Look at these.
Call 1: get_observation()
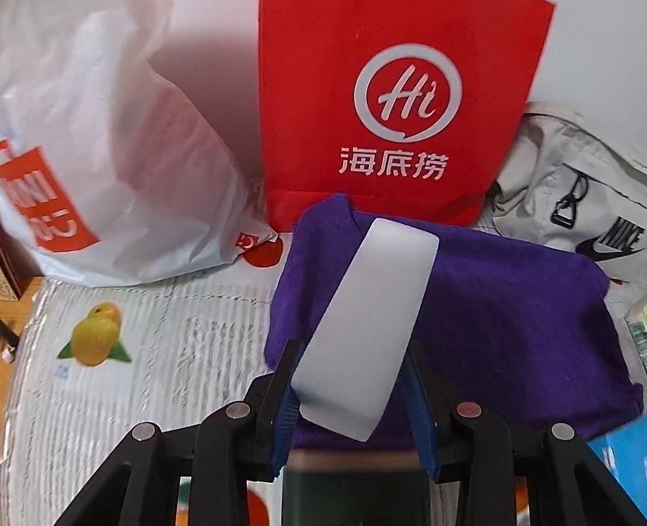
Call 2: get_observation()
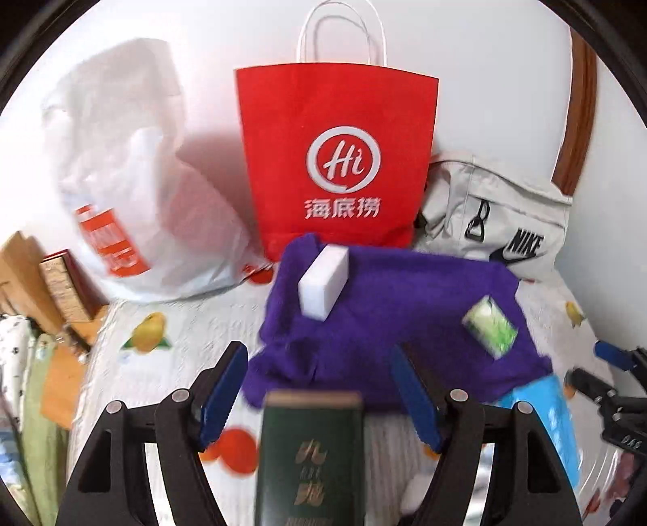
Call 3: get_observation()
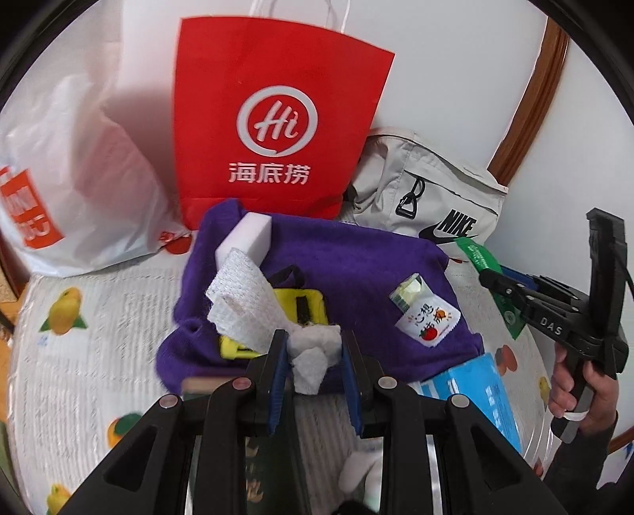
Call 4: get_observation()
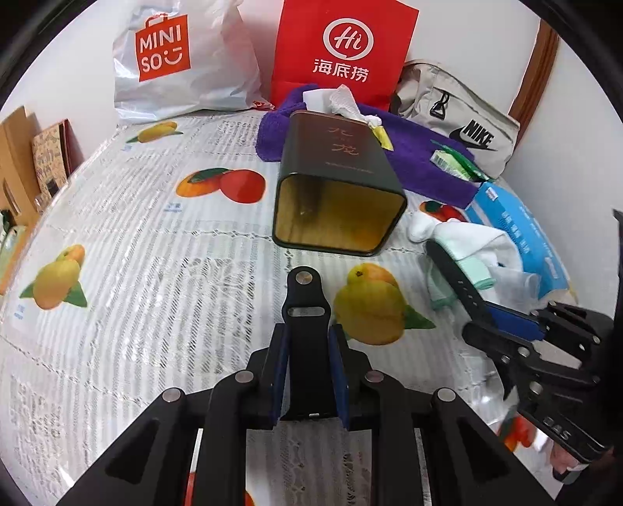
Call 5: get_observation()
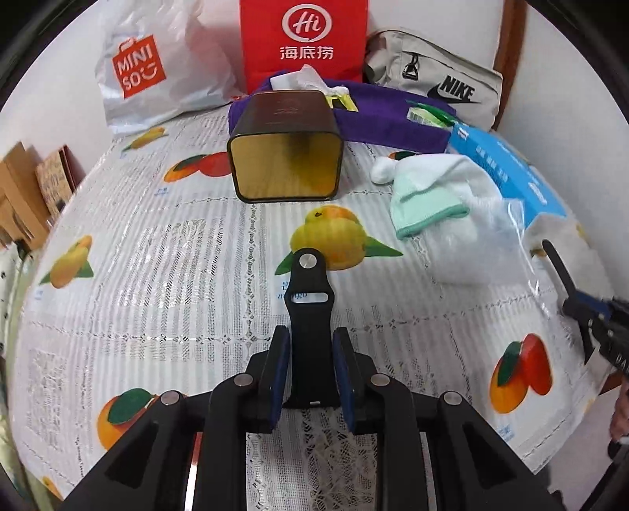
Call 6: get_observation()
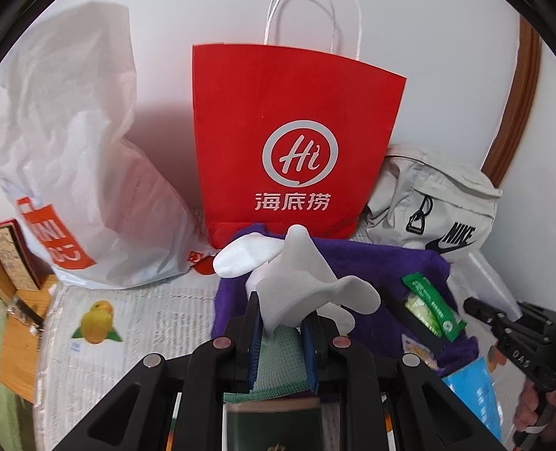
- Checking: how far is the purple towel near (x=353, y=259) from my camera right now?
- It's about 331 millimetres away.
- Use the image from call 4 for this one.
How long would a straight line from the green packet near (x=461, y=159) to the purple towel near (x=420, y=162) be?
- They're about 159 millimetres apart.
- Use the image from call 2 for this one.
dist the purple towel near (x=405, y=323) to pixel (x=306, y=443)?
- About 194 millimetres apart.
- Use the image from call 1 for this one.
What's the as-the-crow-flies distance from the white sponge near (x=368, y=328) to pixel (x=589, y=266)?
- Approximately 349 millimetres.
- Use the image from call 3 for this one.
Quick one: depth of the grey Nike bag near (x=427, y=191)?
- 319 millimetres or so.
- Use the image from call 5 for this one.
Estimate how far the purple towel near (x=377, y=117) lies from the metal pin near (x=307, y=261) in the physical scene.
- Around 206 millimetres.
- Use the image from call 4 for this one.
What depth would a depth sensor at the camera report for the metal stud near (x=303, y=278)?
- 150 millimetres.
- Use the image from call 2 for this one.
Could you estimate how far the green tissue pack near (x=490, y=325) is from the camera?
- The camera is 257 millimetres from the green tissue pack near (x=490, y=325).
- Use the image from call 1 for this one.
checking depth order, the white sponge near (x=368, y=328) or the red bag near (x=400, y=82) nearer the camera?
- The nearer one is the white sponge.
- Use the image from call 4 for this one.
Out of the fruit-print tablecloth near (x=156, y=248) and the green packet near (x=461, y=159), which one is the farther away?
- The green packet is more distant.
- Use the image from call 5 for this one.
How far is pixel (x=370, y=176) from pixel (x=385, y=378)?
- Best guess: 178 millimetres.
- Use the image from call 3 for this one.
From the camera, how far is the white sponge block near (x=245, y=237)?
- Approximately 238 millimetres.
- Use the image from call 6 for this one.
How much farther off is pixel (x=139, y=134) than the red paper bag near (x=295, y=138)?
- Close to 56 millimetres.
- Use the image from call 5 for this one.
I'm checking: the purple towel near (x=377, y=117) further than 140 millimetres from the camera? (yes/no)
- yes
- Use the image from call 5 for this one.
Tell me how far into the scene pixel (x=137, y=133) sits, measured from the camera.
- The depth is 290 millimetres.
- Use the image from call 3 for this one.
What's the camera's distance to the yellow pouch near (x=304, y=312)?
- Close to 238 millimetres.
